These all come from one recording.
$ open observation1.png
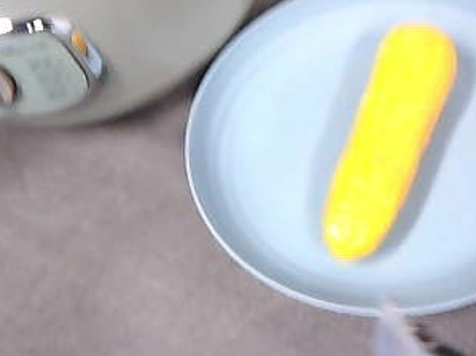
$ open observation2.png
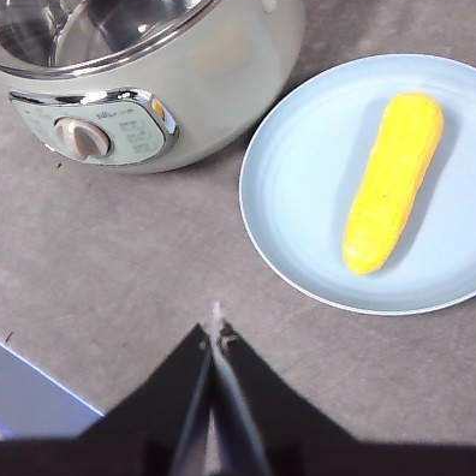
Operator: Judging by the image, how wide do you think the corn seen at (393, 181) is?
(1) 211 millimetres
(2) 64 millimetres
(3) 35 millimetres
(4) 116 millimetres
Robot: (3) 35 millimetres
